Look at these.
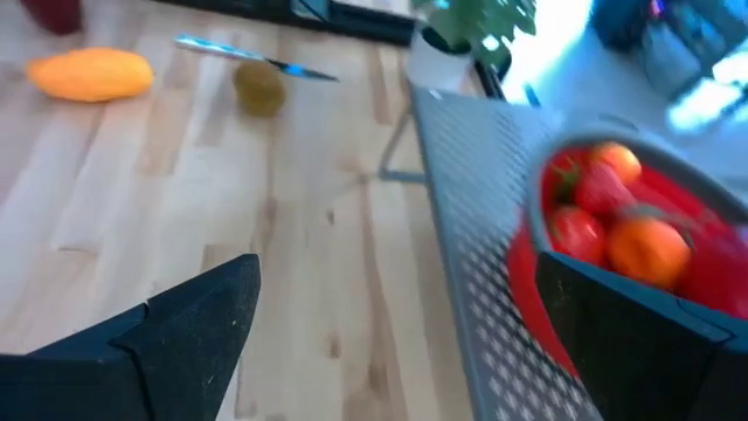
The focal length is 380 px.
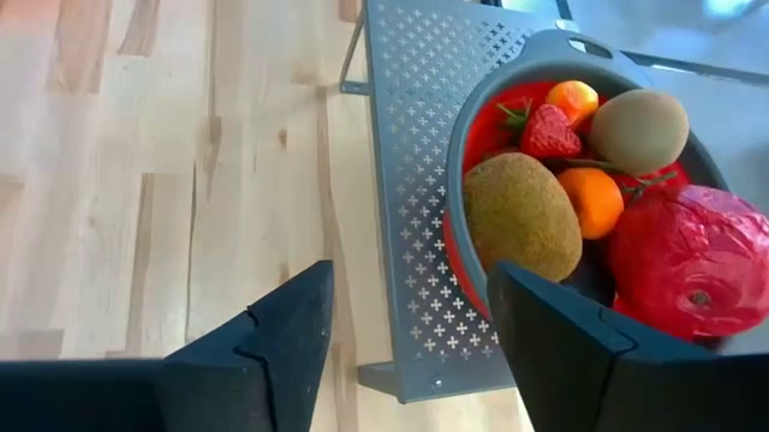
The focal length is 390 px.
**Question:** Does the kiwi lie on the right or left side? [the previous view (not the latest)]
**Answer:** left

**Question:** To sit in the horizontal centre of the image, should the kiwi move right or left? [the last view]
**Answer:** left

